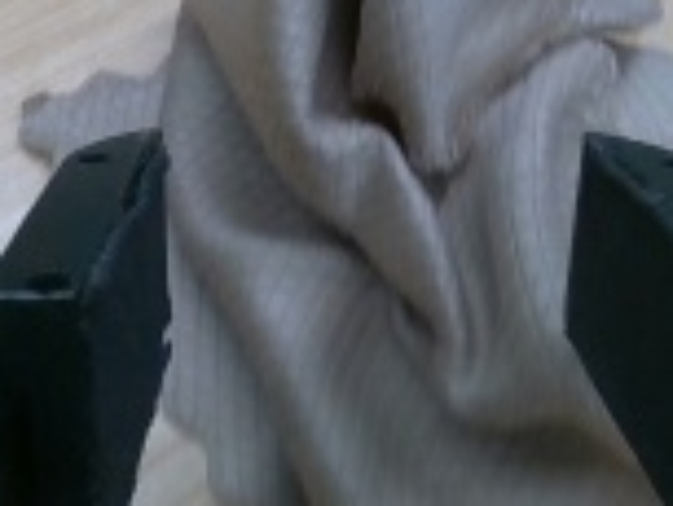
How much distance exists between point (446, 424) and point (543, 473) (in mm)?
16

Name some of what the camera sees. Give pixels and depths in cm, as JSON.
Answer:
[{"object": "cloth", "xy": [402, 173], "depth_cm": 14.7}]

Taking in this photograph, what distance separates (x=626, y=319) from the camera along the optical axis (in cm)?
9.1

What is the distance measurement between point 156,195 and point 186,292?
6.2 cm

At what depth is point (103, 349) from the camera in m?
0.077

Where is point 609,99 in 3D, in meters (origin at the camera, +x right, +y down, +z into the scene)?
(0.045, -0.026, 0.161)

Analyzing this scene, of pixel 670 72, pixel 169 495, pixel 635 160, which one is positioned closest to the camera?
pixel 635 160

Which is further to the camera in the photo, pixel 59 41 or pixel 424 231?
pixel 59 41

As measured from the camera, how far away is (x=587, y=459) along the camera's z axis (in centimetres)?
15.1

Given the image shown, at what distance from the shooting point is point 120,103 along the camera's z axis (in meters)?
0.170

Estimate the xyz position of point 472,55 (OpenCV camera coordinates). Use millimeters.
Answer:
(21, -31, 150)

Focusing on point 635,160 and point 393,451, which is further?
point 393,451

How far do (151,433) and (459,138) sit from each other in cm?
6.6

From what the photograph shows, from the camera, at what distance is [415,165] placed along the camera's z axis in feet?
0.499

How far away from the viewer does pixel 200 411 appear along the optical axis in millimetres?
148

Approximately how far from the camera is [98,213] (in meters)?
0.086

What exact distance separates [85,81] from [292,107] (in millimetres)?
46

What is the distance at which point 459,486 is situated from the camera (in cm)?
14.7
